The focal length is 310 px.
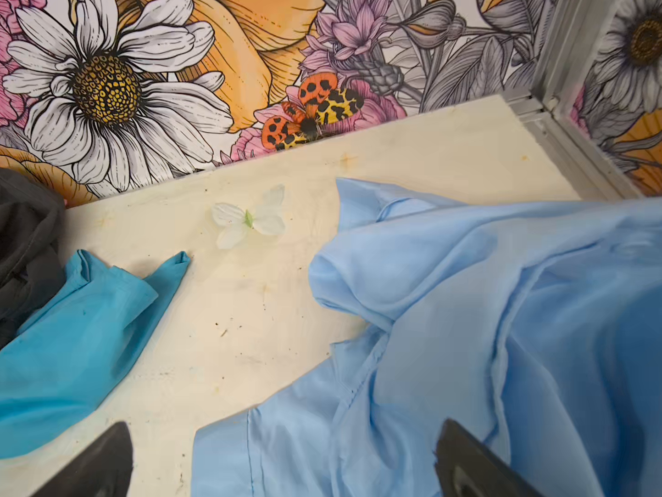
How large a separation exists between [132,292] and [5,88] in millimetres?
348

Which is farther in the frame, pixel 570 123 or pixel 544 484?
pixel 570 123

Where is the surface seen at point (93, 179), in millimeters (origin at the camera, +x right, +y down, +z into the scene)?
(-408, -111, 475)

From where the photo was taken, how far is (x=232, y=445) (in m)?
0.23

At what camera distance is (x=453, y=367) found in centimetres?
16.6

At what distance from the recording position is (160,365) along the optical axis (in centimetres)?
28.3

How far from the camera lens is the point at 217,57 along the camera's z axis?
37.6 cm

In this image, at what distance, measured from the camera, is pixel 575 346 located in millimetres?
193

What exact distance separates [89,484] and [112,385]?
10.59 inches

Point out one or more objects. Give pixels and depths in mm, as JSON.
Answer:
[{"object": "teal garment", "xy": [66, 351], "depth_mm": 270}, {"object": "shirt", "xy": [472, 351], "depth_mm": 157}]

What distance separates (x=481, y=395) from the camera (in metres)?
0.15

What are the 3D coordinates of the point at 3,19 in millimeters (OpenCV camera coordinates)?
(-377, -249, 311)

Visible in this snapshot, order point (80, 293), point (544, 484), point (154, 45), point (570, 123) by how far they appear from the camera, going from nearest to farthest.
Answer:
point (544, 484) → point (80, 293) → point (154, 45) → point (570, 123)

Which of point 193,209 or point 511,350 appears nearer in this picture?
point 511,350

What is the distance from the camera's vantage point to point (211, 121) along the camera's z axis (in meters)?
0.43

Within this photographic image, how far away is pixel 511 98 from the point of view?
0.45 meters

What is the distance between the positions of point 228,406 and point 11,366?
0.24m

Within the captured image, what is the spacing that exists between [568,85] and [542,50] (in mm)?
51
